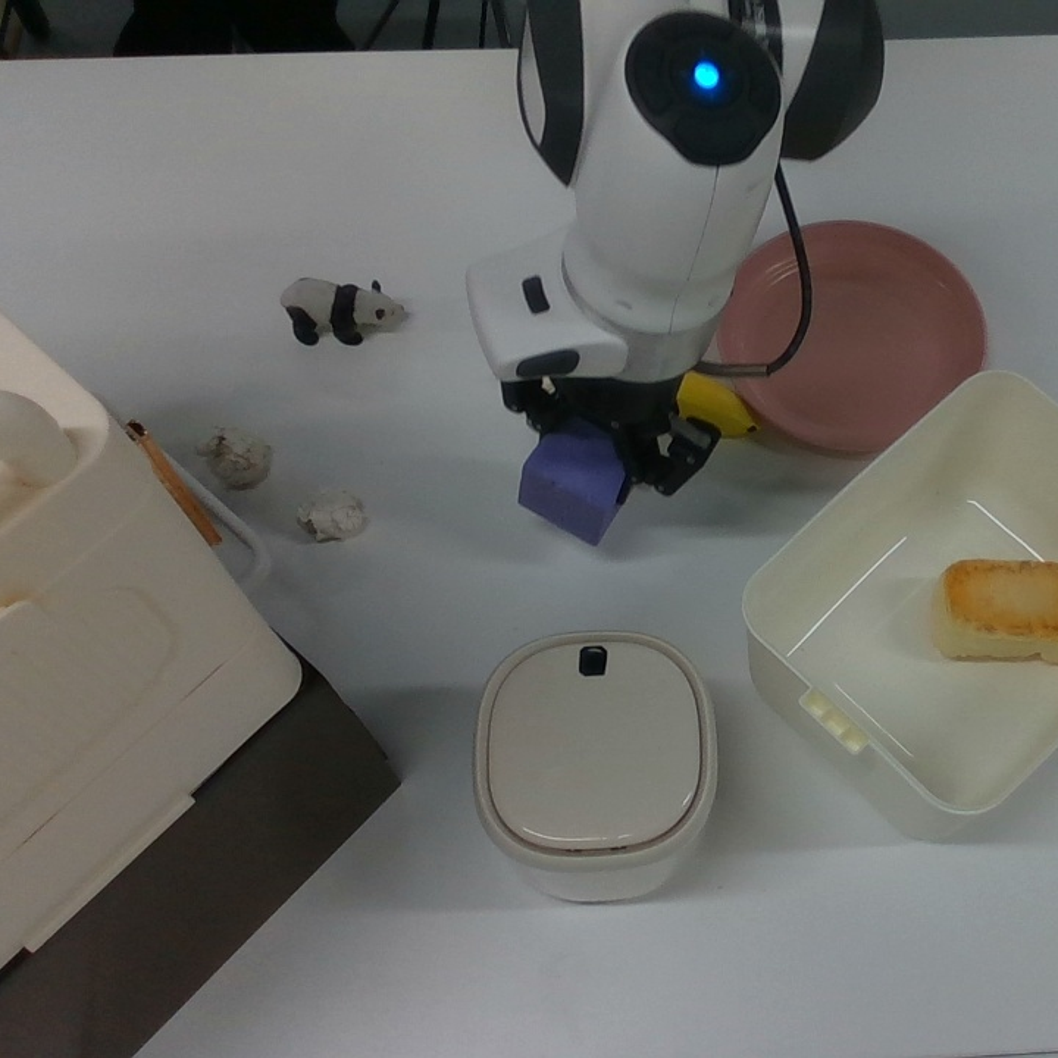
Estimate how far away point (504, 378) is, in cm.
65.1
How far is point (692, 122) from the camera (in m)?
0.537
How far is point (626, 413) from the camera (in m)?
0.719
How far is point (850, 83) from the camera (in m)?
0.637
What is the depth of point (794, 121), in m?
0.645
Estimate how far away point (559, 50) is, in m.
0.594
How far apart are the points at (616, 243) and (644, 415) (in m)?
0.155
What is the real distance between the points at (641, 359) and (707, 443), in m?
0.121
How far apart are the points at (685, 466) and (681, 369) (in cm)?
10.5
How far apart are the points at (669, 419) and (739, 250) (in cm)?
18.2
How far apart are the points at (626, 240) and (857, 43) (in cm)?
15.9
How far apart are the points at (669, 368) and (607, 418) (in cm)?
6.6
